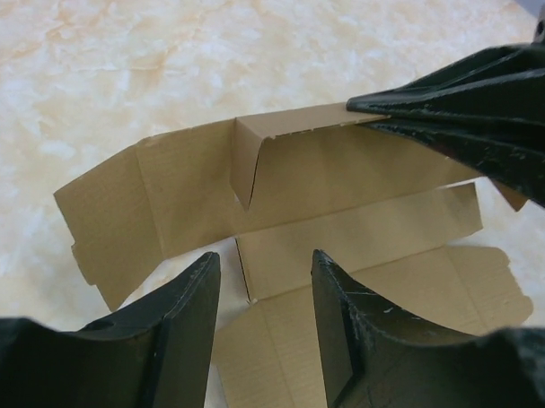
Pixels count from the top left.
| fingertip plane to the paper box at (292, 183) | 0.09 meters |
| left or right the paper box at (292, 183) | right |
